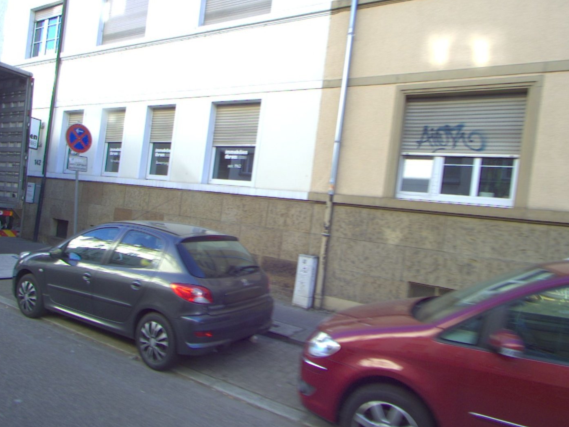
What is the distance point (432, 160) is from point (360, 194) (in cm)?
129

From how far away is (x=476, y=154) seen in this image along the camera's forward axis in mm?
6458

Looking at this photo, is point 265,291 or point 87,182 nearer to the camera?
point 265,291

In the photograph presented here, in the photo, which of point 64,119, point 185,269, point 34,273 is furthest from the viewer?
point 64,119

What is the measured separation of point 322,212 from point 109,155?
6824 millimetres

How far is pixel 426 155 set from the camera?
6.85m

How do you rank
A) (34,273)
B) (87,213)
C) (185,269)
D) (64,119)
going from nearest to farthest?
(185,269)
(34,273)
(87,213)
(64,119)

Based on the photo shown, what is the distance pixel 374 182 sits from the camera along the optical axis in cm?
703

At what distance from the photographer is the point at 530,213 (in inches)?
228

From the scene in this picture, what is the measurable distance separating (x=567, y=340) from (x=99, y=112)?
1128cm

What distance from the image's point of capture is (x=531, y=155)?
5930 millimetres

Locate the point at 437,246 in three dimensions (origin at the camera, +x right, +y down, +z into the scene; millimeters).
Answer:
(2433, 506, 6402)

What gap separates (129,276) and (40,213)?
9.53 metres

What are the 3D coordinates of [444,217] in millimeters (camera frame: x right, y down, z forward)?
(2519, 62, 6388)

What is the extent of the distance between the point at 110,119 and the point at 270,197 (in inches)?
230

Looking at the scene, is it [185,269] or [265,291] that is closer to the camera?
[185,269]

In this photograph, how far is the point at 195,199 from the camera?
29.3ft

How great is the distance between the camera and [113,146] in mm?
11321

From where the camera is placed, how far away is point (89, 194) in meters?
10.9

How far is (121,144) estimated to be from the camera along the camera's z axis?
33.9 ft

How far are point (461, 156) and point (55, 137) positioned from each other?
11.1m

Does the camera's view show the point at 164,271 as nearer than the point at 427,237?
Yes

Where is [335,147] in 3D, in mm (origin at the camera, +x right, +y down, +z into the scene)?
(908, -1121, 7275)
